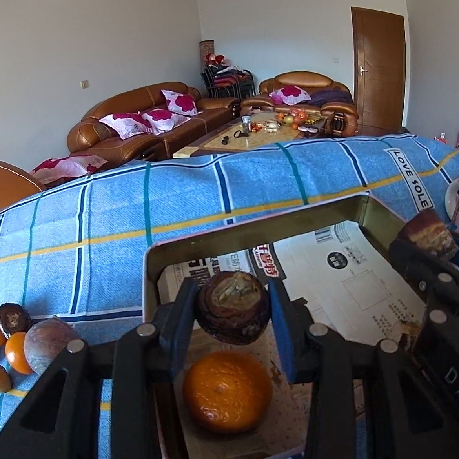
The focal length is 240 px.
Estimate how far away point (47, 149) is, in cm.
169.2
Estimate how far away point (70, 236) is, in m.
0.21
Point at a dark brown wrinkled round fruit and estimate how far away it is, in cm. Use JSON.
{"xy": [231, 308], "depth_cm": 9.7}
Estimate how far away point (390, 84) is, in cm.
277.9
